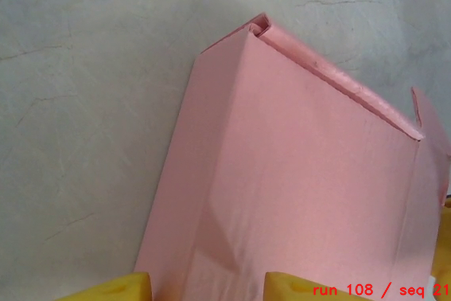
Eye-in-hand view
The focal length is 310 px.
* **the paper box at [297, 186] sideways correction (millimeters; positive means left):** -30
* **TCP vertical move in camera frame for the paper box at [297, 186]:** up
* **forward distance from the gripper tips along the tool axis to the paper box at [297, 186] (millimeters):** 23
